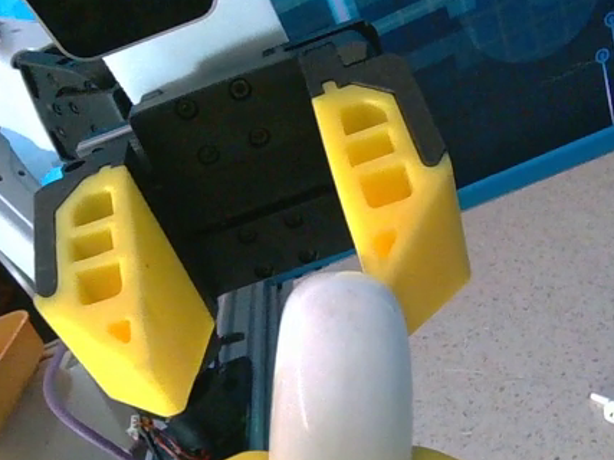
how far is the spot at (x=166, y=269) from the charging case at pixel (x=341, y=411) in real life Approximately 82 mm.
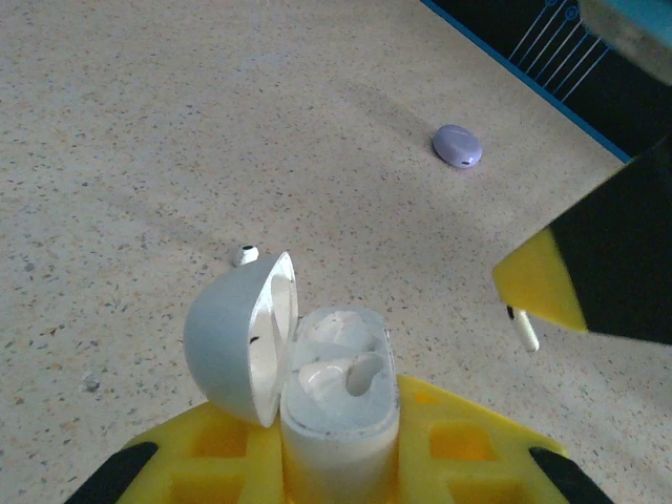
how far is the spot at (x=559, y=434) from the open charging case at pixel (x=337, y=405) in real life Approximately 251 mm.
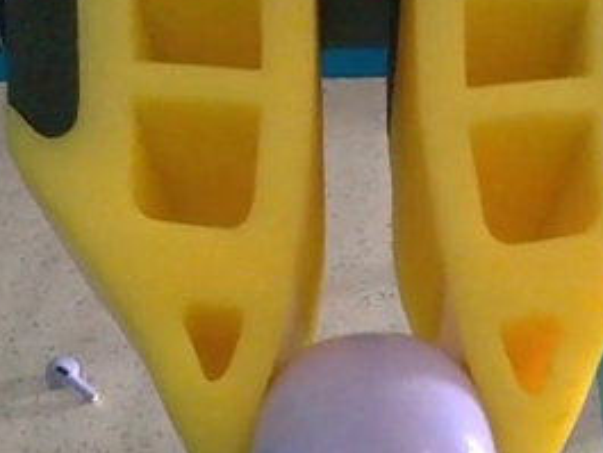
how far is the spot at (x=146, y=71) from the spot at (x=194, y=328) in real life Approximately 21 mm.
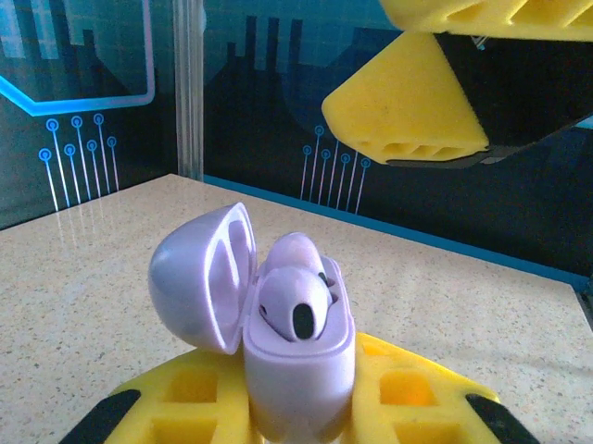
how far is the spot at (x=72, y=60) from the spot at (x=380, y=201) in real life Approximately 517 mm.
